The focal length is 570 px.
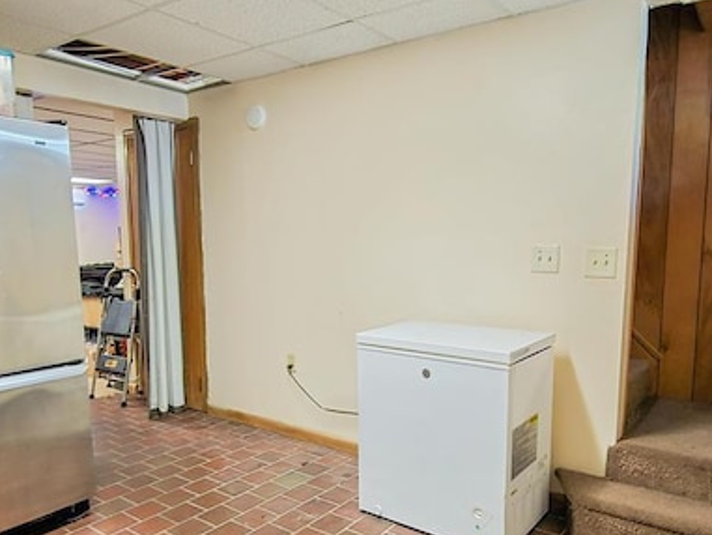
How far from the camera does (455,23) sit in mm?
2674

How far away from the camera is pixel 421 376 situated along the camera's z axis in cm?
232

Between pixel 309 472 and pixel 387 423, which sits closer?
pixel 387 423

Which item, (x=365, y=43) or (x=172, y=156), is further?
(x=172, y=156)

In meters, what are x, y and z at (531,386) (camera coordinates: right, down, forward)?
(0.71, 0.48, 2.25)

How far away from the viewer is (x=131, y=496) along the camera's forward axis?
2.80 meters

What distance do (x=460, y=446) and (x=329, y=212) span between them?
5.28ft

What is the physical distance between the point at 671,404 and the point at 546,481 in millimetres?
996

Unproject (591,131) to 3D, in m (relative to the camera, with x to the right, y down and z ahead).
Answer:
(0.99, -0.56, 2.40)

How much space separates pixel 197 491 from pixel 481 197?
202 cm

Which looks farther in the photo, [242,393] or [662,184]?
[242,393]

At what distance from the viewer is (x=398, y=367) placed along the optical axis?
239cm

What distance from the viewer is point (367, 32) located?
281 centimetres

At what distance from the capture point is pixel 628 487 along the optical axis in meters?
2.30

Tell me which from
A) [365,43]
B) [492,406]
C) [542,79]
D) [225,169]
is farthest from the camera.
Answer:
[225,169]

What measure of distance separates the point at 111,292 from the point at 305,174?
256 cm

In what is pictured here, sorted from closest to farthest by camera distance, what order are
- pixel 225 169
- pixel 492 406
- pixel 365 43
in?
pixel 492 406 < pixel 365 43 < pixel 225 169

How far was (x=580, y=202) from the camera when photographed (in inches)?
96.1

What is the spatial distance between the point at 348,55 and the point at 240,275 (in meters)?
1.55

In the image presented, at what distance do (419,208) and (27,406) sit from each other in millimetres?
1975

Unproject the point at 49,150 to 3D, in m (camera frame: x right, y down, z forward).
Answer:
(-1.24, -0.46, 2.43)

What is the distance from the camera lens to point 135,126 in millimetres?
3999

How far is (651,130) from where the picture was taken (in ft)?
10.1
